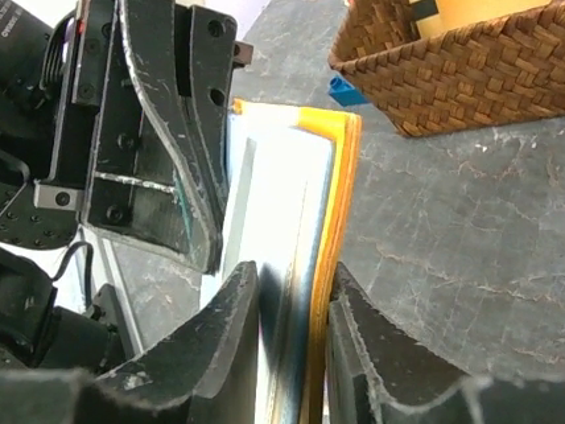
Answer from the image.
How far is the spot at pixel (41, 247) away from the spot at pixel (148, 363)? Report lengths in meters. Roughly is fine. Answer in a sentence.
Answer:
The distance separating the spot at pixel (41, 247) and the spot at pixel (148, 363) is roughly 0.31 meters.
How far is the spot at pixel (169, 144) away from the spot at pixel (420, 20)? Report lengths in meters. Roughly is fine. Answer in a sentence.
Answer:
The distance separating the spot at pixel (169, 144) and the spot at pixel (420, 20) is roughly 0.26 meters.
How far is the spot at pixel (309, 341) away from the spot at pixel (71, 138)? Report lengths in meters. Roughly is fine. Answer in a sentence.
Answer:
The distance separating the spot at pixel (309, 341) and the spot at pixel (71, 138) is roughly 0.16 meters.
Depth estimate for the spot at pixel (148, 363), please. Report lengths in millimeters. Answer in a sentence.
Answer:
The spot at pixel (148, 363) lies at roughly 82 millimeters from the camera.
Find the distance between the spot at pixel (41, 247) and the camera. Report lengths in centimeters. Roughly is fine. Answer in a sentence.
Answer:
Looking through the camera, the spot at pixel (41, 247) is about 37 centimeters away.
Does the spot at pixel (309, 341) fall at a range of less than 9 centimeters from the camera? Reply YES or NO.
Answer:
NO.
